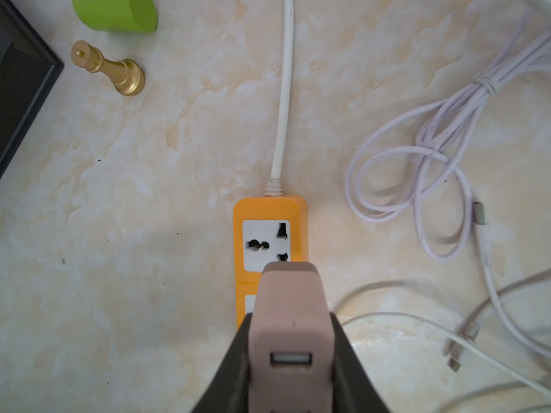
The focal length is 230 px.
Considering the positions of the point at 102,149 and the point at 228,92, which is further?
the point at 102,149

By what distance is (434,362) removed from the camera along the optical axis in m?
0.163

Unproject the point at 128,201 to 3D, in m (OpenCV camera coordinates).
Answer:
(-0.138, -0.005, 0.227)

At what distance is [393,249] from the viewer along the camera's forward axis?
0.165m

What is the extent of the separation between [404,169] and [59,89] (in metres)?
0.330

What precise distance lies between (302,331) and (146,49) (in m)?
0.249

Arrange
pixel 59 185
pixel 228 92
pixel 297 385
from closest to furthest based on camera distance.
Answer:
pixel 297 385 < pixel 228 92 < pixel 59 185

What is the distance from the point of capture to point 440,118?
0.482 feet

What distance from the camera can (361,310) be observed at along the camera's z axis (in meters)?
0.175

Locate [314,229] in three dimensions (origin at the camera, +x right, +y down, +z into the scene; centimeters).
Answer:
(3.1, 1.6, 18.0)

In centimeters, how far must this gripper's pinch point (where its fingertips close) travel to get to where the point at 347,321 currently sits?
10.1

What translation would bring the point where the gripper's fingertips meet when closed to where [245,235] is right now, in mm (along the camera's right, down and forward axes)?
(-26, -30, 58)

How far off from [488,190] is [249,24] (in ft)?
0.689

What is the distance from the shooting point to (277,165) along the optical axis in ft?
0.590

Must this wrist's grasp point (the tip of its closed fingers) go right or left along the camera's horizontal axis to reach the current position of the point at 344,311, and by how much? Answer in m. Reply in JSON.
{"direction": "right", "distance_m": 0.047}

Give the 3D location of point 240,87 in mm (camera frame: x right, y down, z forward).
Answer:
(-28, -91, 188)

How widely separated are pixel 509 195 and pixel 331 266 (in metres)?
0.126

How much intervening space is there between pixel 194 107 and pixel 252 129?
0.186ft

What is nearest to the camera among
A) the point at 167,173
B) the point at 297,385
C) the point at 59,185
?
the point at 297,385

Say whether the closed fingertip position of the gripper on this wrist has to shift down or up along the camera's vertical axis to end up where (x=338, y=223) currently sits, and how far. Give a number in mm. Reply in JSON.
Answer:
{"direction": "up", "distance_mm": 35}

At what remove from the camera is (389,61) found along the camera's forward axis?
0.512ft

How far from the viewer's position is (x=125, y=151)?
0.224m

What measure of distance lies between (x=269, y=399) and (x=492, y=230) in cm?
17.1

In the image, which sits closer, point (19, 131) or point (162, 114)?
point (162, 114)

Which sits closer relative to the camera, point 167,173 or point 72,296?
point 167,173

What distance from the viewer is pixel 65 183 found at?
24.7 centimetres

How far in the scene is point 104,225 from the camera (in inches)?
9.34
